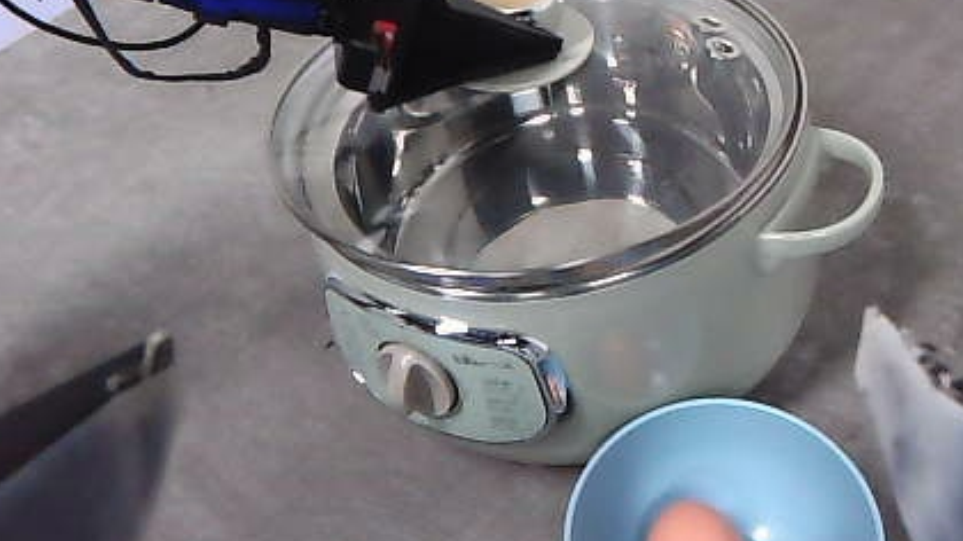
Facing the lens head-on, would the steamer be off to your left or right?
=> left
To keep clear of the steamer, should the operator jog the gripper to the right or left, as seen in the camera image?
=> left
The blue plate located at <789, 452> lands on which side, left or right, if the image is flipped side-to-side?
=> left
